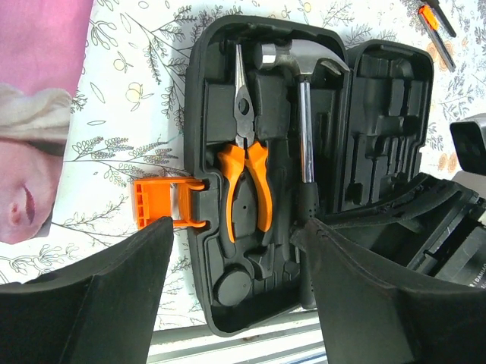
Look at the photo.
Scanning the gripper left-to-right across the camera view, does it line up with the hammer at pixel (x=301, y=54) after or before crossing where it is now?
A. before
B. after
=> B
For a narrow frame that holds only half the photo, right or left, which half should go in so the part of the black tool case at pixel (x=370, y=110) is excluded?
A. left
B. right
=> A
